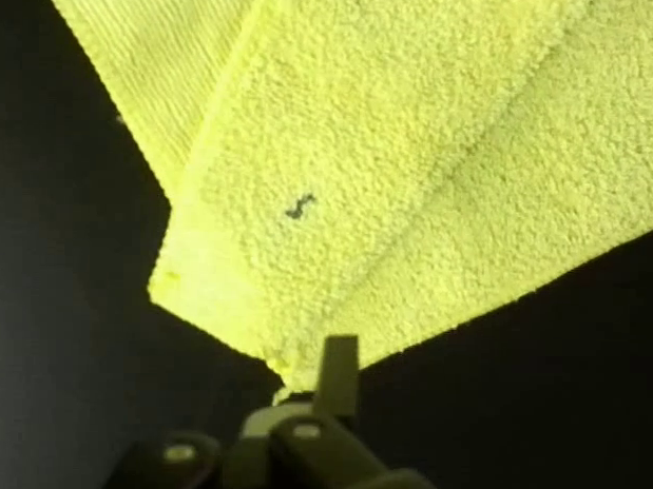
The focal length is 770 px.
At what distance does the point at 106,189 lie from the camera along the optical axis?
234mm

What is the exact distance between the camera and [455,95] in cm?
22.5

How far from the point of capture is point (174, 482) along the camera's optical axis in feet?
0.347

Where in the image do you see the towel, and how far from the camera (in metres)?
(378, 116), 0.225 metres

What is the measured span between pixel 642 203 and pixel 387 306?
0.088 metres

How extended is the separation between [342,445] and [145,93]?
14.3cm

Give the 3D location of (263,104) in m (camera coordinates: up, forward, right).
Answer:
(0.040, 0.224, -0.018)

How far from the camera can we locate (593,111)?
0.759 ft

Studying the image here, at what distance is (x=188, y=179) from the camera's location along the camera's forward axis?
0.229 meters

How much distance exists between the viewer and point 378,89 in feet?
0.736

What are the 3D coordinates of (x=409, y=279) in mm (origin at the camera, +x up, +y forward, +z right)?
(-11, 235, 26)

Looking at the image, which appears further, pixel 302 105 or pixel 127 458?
pixel 302 105

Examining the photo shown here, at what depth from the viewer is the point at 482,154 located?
230 mm

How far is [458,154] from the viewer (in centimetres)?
22.8

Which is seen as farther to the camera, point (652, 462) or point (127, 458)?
point (652, 462)

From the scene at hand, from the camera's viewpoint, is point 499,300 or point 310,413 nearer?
point 310,413

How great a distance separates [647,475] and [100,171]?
210 mm

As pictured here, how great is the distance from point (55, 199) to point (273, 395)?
8.9 cm
